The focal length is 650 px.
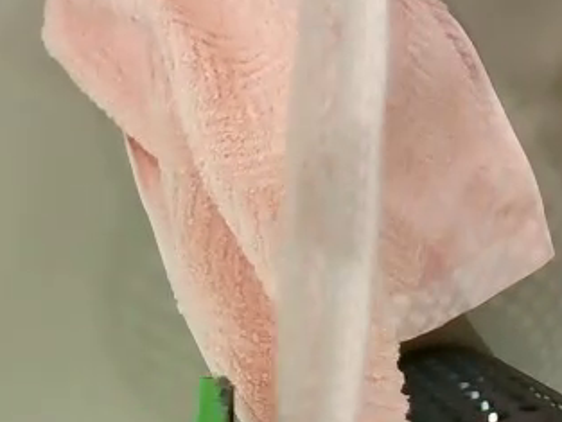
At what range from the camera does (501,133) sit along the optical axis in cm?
52.7

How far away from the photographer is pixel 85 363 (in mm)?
510

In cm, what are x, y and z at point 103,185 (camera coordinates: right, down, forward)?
(-13.6, -2.0, 48.7)

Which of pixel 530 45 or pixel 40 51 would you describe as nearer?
pixel 40 51

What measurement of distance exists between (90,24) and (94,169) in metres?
0.15

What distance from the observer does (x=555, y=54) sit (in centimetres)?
52.4

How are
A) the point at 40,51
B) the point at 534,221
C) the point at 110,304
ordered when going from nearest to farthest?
the point at 40,51, the point at 110,304, the point at 534,221

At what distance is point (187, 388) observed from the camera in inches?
20.82

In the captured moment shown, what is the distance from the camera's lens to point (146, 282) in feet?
1.66

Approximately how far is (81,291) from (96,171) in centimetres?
9.7

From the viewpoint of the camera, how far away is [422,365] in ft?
1.70

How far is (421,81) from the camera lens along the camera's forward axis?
1.643 ft

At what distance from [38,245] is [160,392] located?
160 millimetres

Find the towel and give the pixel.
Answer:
(333,171)

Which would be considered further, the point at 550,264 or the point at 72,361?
the point at 550,264

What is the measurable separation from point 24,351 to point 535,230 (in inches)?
17.86

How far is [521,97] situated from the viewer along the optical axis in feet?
1.73

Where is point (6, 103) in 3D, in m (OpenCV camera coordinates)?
(-0.209, -0.085, 0.463)
